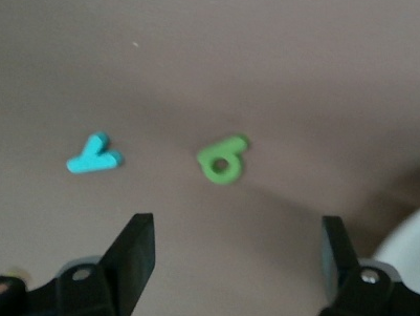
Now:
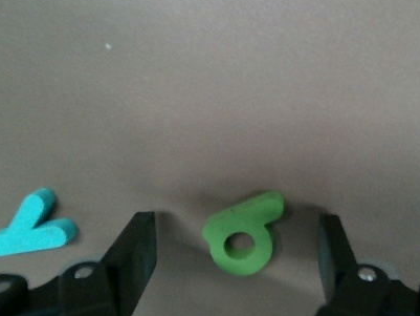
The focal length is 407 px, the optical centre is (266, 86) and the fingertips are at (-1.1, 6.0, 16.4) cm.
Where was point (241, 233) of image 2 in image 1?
[221, 158]
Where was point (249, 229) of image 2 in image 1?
[226, 156]
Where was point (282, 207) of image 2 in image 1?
[246, 144]
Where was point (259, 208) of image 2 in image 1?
[232, 144]
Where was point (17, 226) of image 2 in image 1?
[86, 154]
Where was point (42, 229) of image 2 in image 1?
[101, 156]
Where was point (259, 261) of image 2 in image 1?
[233, 176]
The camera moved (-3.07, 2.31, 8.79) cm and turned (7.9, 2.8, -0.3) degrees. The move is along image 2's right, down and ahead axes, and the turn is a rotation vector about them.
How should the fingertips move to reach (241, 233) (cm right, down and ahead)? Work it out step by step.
Same point in image 1: (221, 158)
Lens distortion: small
Without the rotation = (221, 158) rotated by (-7.9, -2.8, 0.3) degrees = (198, 218)
Parallax in x = 198 - 241 = -43 px
Pixels from centre = 198 - 266 = -68 px
Depth = (focal length * move right - pixels from centre * move ahead) / parallax = (407 * (-3.07) - (-68) * 8.79) / (-43) = (-1249.49 - (-597.72)) / (-43) = -651.77 / (-43) = 15.2 cm
Right of the camera = (x - centre x) * depth / focal length = (241 - 266) * 15.2 / 407 = -0.9 cm
Down from the camera = (y - centre y) * depth / focal length = (233 - 86) * 15.2 / 407 = 5.5 cm
Offset = (right, down, depth) - fingertips = (-0.9, 5.5, 15.2) - (-1.1, 6.0, 16.4) = (0.2, -0.5, -1.2) cm
Is that point where the fingertips would close? yes
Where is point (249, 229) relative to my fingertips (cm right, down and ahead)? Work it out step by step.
Same point in image 1: (226, 156)
Lens distortion: small
Without the rotation = (226, 156) rotated by (-7.9, -2.8, 0.3) degrees = (204, 216)
Parallax in x = 204 - 249 = -45 px
Pixels from centre = 204 - 266 = -62 px
Depth = (focal length * move right - pixels from centre * move ahead) / parallax = (407 * (-3.07) - (-62) * 8.79) / (-45) = (-1249.49 - (-544.98)) / (-45) = -704.51 / (-45) = 15.7 cm
Right of the camera = (x - centre x) * depth / focal length = (249 - 266) * 15.7 / 407 = -0.7 cm
Down from the camera = (y - centre y) * depth / focal length = (229 - 86) * 15.7 / 407 = 5.5 cm
Offset = (right, down, depth) - fingertips = (-0.7, 5.5, 15.7) - (-1.1, 6.0, 16.4) = (0.4, -0.5, -0.7) cm
Is that point where the fingertips would close? yes
